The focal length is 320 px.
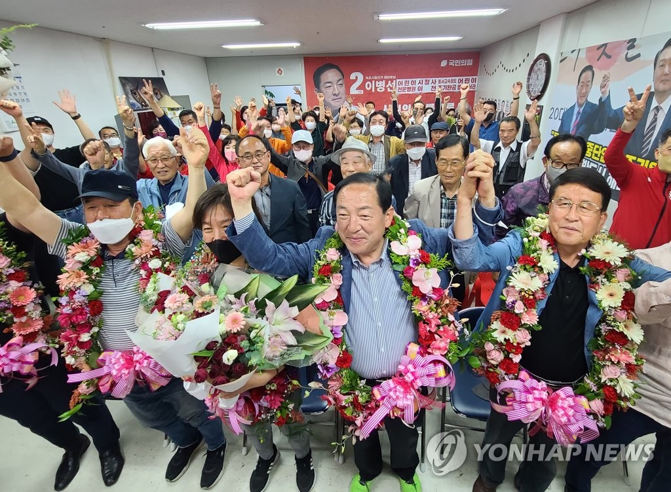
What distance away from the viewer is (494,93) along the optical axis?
1004 cm

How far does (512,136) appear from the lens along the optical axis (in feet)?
13.8

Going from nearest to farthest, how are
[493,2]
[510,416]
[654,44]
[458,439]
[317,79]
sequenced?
[510,416] < [458,439] < [654,44] < [493,2] < [317,79]

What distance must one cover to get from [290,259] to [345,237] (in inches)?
13.5

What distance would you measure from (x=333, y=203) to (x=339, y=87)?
11062 millimetres

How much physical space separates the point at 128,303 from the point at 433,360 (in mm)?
1638

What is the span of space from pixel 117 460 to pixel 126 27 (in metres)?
7.36

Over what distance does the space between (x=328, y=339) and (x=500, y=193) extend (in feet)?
11.5

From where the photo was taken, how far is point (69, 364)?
1.81 meters

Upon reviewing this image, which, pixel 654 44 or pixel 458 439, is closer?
pixel 458 439

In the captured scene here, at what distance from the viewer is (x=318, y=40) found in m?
8.66

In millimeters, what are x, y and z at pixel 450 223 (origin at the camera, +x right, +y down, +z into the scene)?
(947, -186, 2670)

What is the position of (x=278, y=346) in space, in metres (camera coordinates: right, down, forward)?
(-0.23, 0.40, 1.28)

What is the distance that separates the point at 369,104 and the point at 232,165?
6099 millimetres

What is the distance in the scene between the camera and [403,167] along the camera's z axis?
373 cm

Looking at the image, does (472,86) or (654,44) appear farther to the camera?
(472,86)

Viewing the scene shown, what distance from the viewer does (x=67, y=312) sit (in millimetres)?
1747

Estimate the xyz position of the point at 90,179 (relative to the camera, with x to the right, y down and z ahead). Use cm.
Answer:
(-128, -35, 169)

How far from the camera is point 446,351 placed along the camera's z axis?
1.58 meters

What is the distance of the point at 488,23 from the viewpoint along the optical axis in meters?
7.21

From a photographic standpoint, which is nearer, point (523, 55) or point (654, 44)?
point (654, 44)

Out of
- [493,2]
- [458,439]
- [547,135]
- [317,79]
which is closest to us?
[458,439]

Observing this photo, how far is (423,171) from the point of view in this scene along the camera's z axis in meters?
3.66
